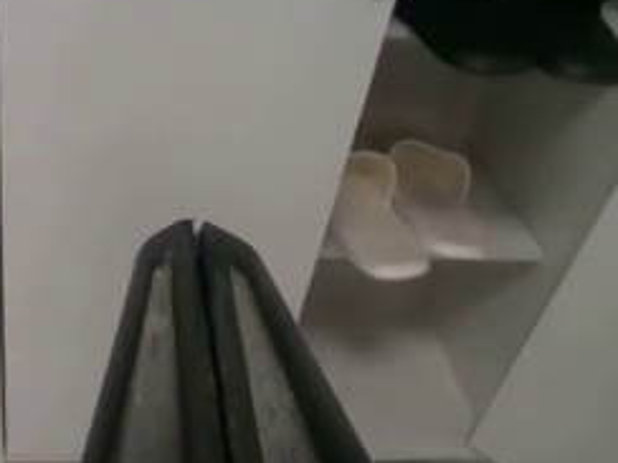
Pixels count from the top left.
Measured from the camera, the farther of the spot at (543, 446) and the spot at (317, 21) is the spot at (543, 446).
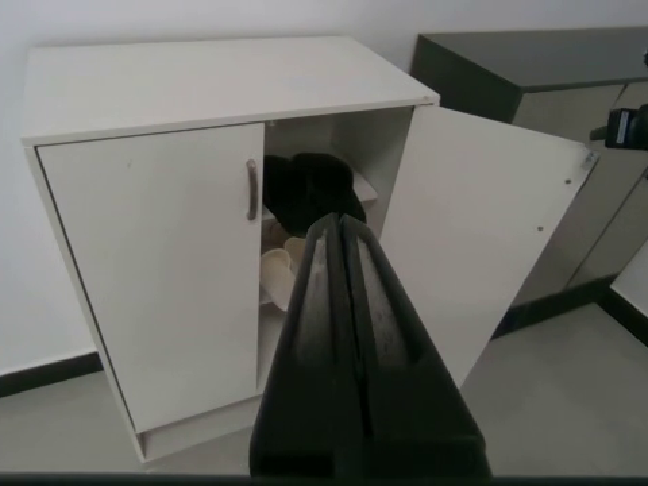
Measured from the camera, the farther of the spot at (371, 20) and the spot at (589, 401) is the spot at (589, 401).
